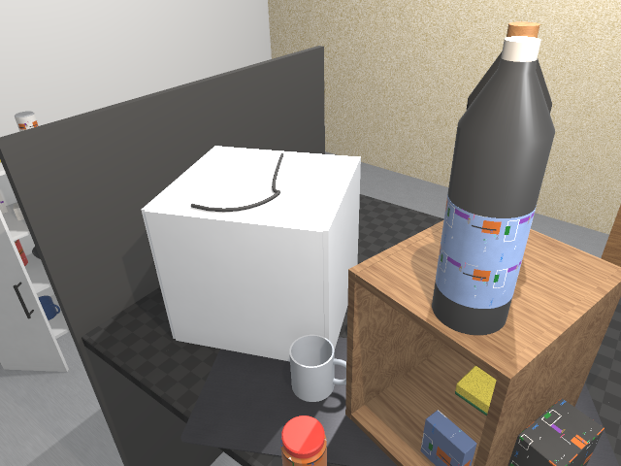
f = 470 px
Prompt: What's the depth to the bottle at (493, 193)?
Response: 17.5 inches

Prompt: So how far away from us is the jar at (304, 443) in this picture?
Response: 26.0 inches

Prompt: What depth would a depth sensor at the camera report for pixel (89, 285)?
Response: 38.6 inches

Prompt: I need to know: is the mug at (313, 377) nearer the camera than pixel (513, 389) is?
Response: No

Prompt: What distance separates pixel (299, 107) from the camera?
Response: 54.0 inches

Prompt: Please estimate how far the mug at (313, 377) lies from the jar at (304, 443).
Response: 6.1 inches

